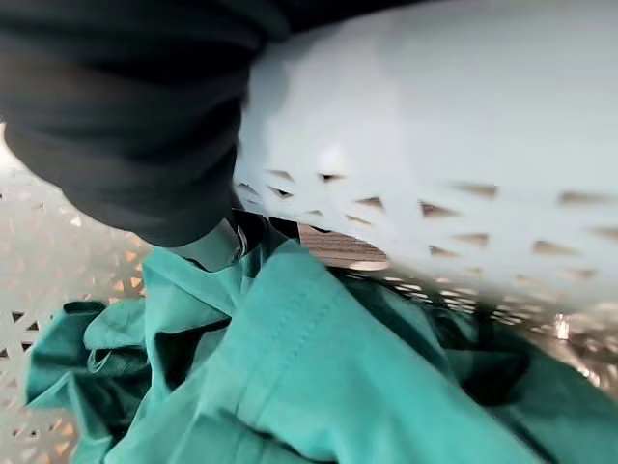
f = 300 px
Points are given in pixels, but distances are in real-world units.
Query: What's the length of the vector from the spot at pixel (513,314) to the spot at pixel (351,164)?
Result: 101 mm.
Query: Need depth of the spot at pixel (539,299) from the camera.
Result: 97 mm.
Query: The spot at pixel (351,164) or the spot at pixel (294,409), which one's closer?
Result: The spot at pixel (351,164).
